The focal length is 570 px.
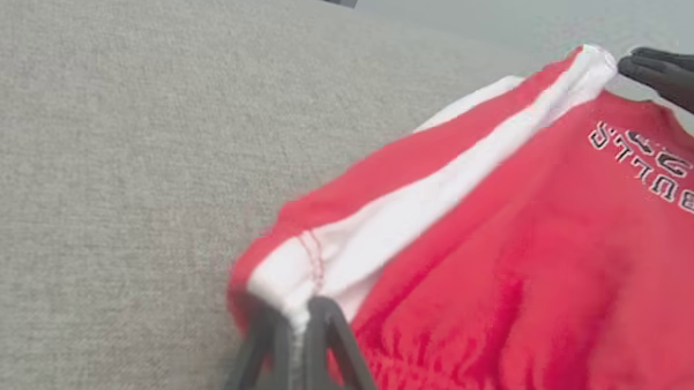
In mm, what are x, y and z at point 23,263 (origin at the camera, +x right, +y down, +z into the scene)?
(-73, 16, 122)

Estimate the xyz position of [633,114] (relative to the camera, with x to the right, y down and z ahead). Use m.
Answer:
(0.142, -0.039, 0.294)

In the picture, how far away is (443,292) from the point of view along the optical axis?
13.0 centimetres

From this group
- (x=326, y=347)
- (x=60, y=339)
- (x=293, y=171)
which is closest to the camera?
(x=326, y=347)

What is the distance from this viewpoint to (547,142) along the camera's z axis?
0.211 meters

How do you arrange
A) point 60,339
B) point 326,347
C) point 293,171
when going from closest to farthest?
1. point 326,347
2. point 60,339
3. point 293,171

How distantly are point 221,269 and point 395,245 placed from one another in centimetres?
4.6

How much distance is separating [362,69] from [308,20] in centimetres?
4.7

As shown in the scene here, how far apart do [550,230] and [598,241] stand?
14 millimetres

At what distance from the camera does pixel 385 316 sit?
0.401ft

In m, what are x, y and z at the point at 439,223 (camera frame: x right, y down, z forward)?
(0.023, 0.007, 0.142)

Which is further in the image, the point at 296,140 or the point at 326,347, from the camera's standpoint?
the point at 296,140

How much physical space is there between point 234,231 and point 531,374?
8.2 cm

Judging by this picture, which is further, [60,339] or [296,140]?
[296,140]

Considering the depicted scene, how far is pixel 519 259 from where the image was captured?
0.496 ft

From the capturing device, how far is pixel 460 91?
279 millimetres

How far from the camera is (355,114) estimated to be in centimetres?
22.2

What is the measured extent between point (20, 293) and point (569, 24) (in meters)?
0.740

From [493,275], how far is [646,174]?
0.451ft

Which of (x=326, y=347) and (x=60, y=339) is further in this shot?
(x=60, y=339)

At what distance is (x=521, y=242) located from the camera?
6.19 inches

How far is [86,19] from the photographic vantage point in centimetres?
20.8

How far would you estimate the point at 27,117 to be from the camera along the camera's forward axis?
157mm
